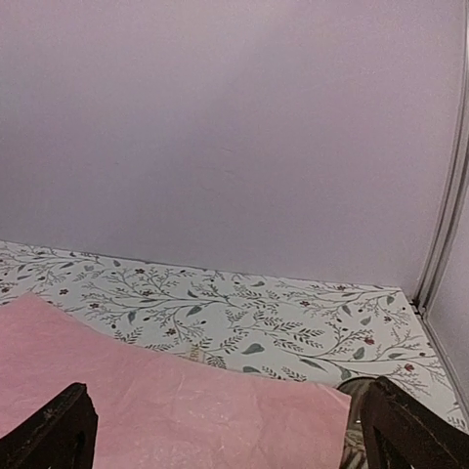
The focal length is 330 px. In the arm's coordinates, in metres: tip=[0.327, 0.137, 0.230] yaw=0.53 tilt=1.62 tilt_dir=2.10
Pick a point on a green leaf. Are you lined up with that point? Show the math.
Green leaf: at (256, 347)
Spot straight below the gripper: below the image
Offset right in the image ≈ 0.048 m
Offset up in the image ≈ 0.271 m
Image right, in the arm's axes = (cos(yaw), sin(yaw)) = (cos(0.53), sin(0.53)) = (0.863, 0.506)
Image up, in the arm's axes = (-sin(yaw), cos(yaw)) = (-0.506, 0.863)
Move = offset right × image right + offset up × image up = 0.048 × (0.863, 0.506) + 0.271 × (-0.506, 0.863) = (-0.096, 0.258) m
New position = tip + move = (0.327, 0.137) + (-0.096, 0.258) = (0.231, 0.395) m
Length of the move = √((-0.096)² + 0.258²) = 0.275 m
Lined up (within 0.02 m)? 0.275 ≥ 0.02, so no
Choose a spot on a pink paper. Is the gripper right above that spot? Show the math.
Pink paper: at (171, 410)
Spot straight below the gripper: below the image
Offset right in the image ≈ -0.050 m
Offset up in the image ≈ 0.145 m
Image right, in the arm's axes = (cos(yaw), sin(yaw)) = (cos(0.53), sin(0.53)) = (0.863, 0.506)
Image up, in the arm's axes = (-sin(yaw), cos(yaw)) = (-0.506, 0.863)
Move = offset right × image right + offset up × image up = -0.050 × (0.863, 0.506) + 0.145 × (-0.506, 0.863) = (-0.117, 0.100) m
New position = tip + move = (0.327, 0.137) + (-0.117, 0.100) = (0.210, 0.237) m
Length of the move = √((-0.117)² + 0.100²) = 0.154 m
Lined up (within 0.02 m)? 0.154 ≥ 0.02, so no
